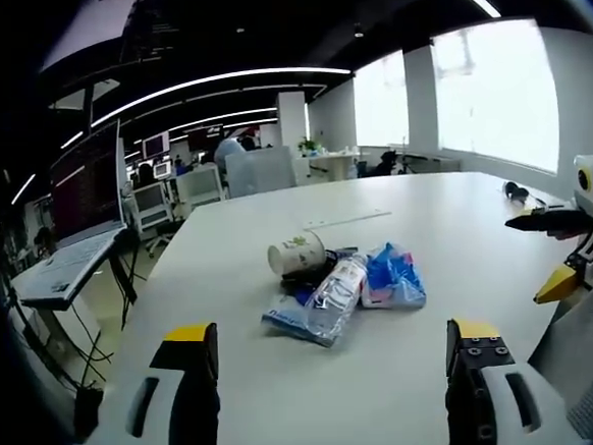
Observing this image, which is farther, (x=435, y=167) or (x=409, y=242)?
(x=435, y=167)

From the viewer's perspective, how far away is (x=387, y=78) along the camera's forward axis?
298.3 centimetres

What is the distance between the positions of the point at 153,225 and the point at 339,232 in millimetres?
2623

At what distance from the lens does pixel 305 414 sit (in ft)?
0.505

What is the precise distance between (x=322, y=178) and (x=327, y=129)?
1.654 metres

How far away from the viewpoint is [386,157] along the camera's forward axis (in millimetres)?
2532

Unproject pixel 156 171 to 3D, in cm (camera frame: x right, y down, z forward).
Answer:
(-225.4, -82.1, 284.3)

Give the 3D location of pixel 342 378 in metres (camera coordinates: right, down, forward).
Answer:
(0.046, 0.174, 0.191)

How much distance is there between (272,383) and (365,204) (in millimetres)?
681

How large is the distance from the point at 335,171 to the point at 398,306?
4062 mm

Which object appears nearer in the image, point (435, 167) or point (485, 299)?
point (485, 299)

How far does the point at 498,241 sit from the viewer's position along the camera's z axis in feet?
1.237

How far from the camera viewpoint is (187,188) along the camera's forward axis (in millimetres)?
2421

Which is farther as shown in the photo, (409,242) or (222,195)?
(222,195)

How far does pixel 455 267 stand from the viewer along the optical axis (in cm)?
33.4

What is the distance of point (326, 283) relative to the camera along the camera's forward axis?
27.0 centimetres

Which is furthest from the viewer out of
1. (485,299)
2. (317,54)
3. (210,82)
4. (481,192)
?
(210,82)

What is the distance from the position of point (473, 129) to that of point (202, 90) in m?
5.294

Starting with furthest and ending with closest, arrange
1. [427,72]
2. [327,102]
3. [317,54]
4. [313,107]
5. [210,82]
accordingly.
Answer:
[313,107] > [327,102] > [210,82] > [317,54] > [427,72]

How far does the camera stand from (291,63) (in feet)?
11.593

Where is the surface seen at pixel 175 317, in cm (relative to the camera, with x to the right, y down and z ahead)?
(-22.1, 16.1, 31.3)

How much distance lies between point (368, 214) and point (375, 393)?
0.562 meters

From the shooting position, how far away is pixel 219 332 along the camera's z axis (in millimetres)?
280
